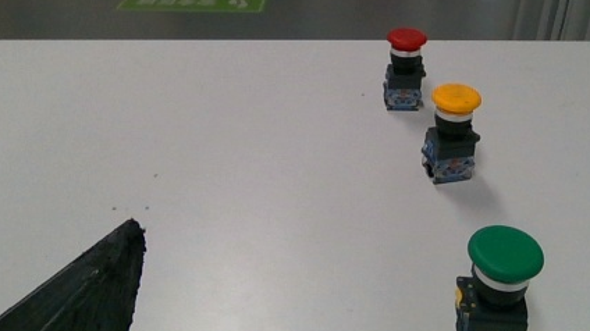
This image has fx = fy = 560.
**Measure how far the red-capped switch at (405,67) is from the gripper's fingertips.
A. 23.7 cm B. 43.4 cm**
B

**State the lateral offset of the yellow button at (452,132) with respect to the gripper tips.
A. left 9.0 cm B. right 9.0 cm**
B

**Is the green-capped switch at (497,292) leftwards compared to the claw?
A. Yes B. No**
B

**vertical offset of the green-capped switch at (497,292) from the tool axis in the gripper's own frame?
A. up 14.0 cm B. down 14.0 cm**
B

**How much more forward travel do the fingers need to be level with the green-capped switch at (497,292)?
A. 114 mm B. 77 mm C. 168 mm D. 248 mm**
A

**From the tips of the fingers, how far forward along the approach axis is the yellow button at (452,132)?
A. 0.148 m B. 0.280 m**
B

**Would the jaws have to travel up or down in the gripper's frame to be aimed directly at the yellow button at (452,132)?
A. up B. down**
B

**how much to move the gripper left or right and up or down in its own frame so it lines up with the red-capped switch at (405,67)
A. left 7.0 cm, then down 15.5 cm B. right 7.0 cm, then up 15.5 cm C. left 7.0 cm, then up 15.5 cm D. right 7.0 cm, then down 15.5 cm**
D

